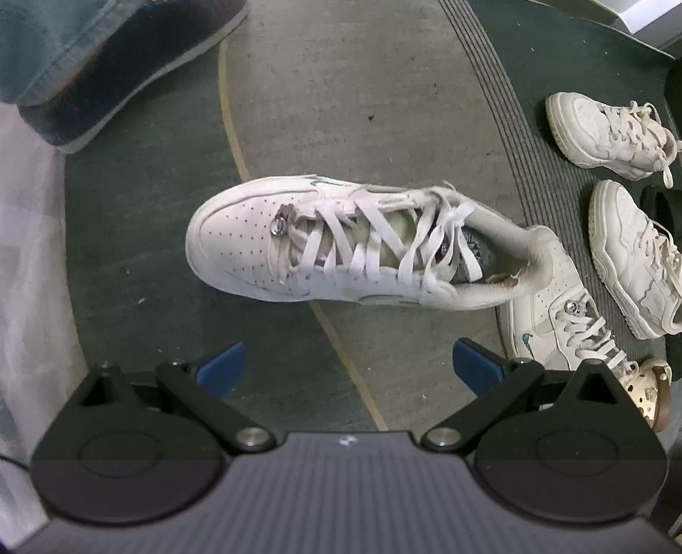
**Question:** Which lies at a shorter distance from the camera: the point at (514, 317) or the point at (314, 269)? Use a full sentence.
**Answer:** Measured from the camera, the closer of the point at (514, 317) and the point at (314, 269) is the point at (314, 269).

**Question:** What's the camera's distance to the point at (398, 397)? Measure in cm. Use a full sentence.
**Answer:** The distance from the camera to the point at (398, 397) is 32.1 centimeters.

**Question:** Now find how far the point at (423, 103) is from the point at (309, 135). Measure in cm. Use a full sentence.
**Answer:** The direct distance between the point at (309, 135) and the point at (423, 103) works out to 14.2 centimeters.

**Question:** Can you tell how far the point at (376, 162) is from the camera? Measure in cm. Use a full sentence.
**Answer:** Seen from the camera, the point at (376, 162) lies at a depth of 32.2 centimeters.

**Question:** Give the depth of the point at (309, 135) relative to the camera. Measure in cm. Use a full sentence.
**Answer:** The point at (309, 135) appears at a camera distance of 30.7 centimeters.

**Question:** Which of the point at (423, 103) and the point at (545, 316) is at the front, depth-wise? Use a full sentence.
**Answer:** For the point at (423, 103) versus the point at (545, 316), closer to the camera is the point at (545, 316).

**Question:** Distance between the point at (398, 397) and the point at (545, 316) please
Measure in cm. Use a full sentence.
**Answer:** Between the point at (398, 397) and the point at (545, 316), the distance is 17.5 centimeters.

